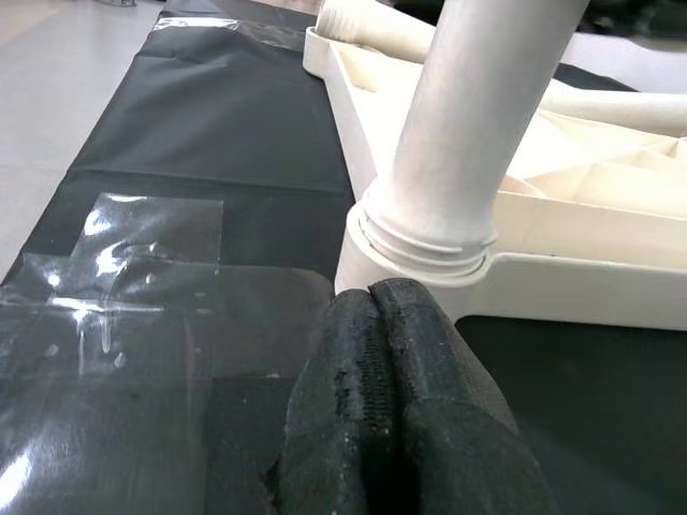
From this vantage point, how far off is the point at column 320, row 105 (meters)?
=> 0.370
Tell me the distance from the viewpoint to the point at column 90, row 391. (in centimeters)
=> 13.5
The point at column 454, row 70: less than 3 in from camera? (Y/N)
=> N
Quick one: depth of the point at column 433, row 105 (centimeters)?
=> 14.3
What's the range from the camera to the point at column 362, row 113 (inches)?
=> 10.4
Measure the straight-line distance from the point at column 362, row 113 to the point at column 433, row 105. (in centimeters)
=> 12.9
